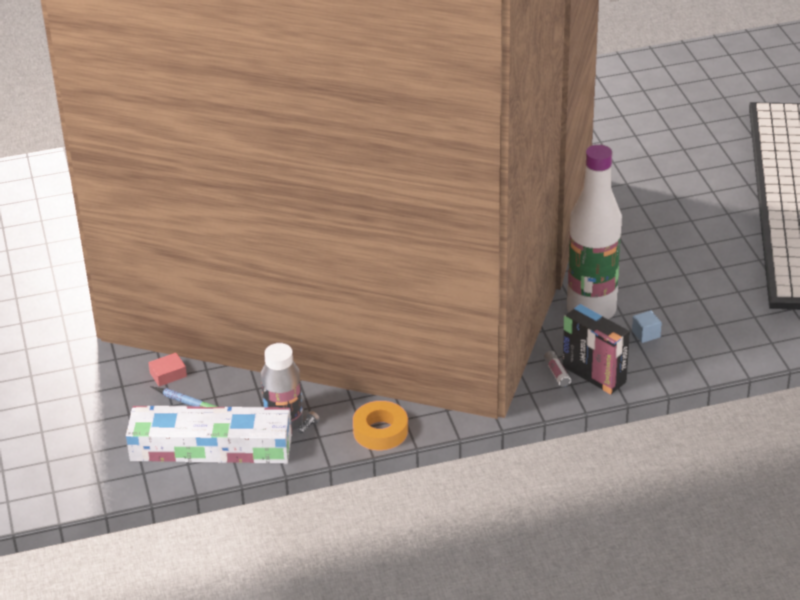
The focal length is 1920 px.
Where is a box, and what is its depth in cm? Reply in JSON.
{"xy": [209, 434], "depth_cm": 212.3}
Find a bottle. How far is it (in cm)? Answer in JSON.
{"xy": [595, 238], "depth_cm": 223.3}
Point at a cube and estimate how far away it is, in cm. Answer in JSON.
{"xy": [646, 326], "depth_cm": 226.9}
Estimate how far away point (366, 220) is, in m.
2.064
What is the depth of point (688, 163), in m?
2.563
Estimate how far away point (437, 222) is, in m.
2.035
